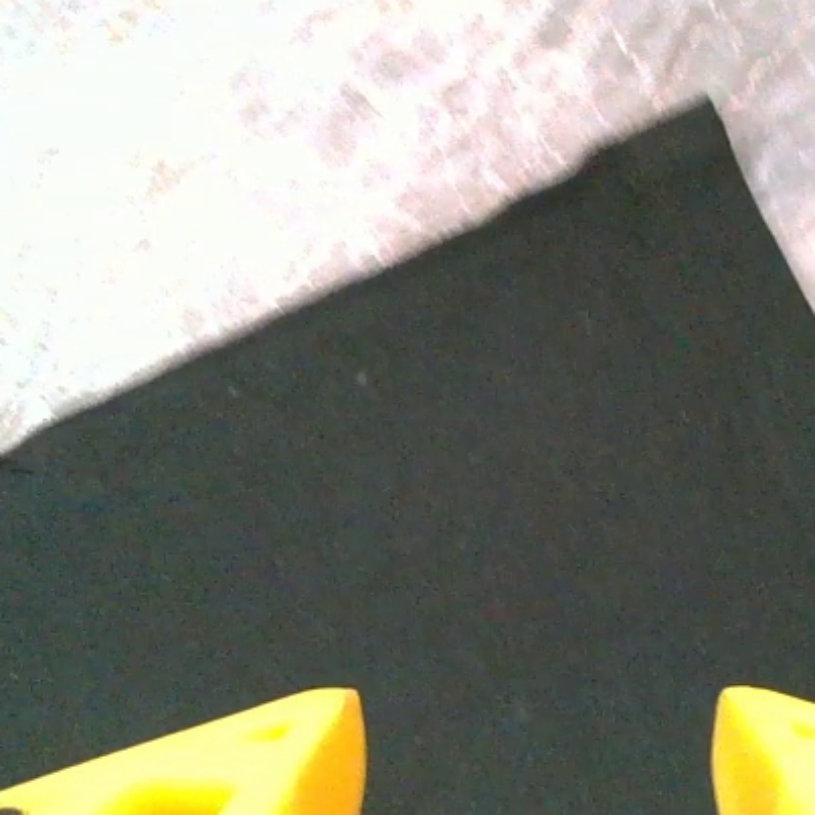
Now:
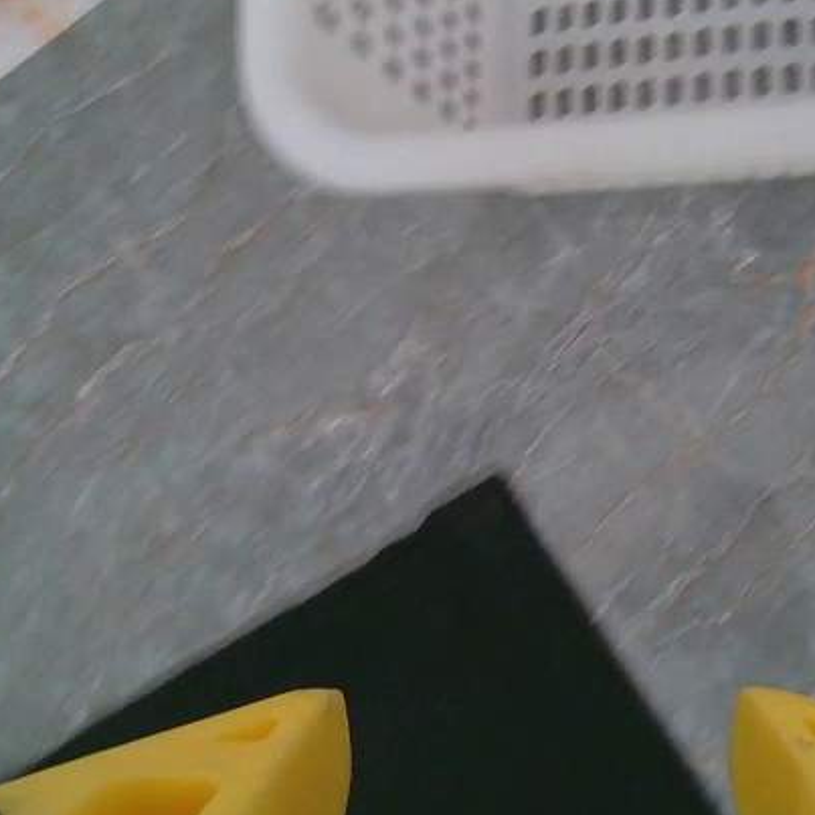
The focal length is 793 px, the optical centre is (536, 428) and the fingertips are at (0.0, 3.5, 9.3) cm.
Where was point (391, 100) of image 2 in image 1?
out of view
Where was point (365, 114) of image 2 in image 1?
out of view
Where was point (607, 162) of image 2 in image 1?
out of view
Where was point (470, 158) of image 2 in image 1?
out of view
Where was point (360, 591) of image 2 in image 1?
[465, 268]
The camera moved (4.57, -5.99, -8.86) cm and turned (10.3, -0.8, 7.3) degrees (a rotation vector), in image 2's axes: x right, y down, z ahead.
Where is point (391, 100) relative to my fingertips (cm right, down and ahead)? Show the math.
Match in image 1: out of view, so can't triangulate
Estimated depth ≈ 22.2 cm
Right of the camera = (x − centre x) × depth / focal length = (391 − 536) × 22.2 / 793 = -4.1 cm
Down from the camera = (y − centre y) × depth / focal length = (100 − 428) × 22.2 / 793 = -9.2 cm
Offset = (right, down, depth) − fingertips = (-4.1, -9.2, 22.2) − (0.0, 3.5, 9.3) = (-4.1, -12.7, 12.9) cm
Is that point where the fingertips would close? no
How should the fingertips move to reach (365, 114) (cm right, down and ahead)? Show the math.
Match in image 1: out of view, so can't triangulate
Estimated depth ≈ 20.6 cm
Right of the camera = (x − centre x) × depth / focal length = (365 − 536) × 20.6 / 793 = -4.4 cm
Down from the camera = (y − centre y) × depth / focal length = (114 − 428) × 20.6 / 793 = -8.2 cm
Offset = (right, down, depth) − fingertips = (-4.4, -8.2, 20.6) − (0.0, 3.5, 9.3) = (-4.4, -11.7, 11.3) cm
Is that point where the fingertips would close? no
